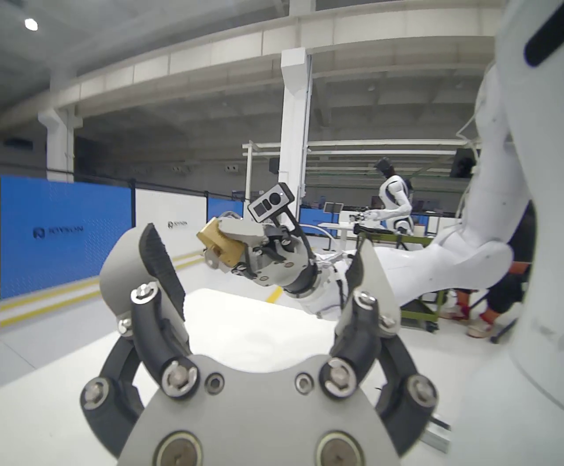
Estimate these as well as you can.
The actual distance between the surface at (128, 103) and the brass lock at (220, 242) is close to 11.56 m.
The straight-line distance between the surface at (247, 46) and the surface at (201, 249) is 6.66 m.
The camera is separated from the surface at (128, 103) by 8.50 m.
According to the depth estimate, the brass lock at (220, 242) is 0.20 m from the camera.
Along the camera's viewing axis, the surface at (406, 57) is 5.54 m out.
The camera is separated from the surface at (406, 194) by 2.23 m.
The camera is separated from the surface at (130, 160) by 10.32 m.
